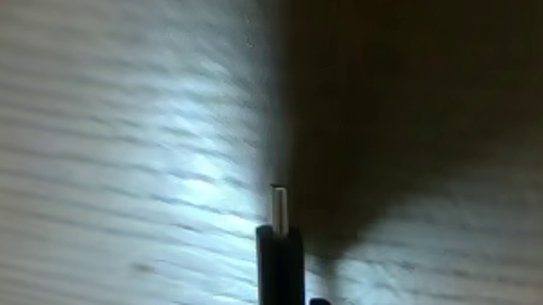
Which of these two is further from the camera: pixel column 125, row 271, pixel column 305, row 40?
=> pixel column 125, row 271
Which of these two is further from the camera: pixel column 482, row 87, pixel column 134, row 278?
=> pixel column 134, row 278
How far is pixel column 386, row 206 from where the picture was taken? A rough figure will do. Don't use digits.
=> one hundred millimetres
Estimate the camera's range to pixel column 114, row 78. A rough figure will do. Don't use digits.
=> ninety-seven millimetres
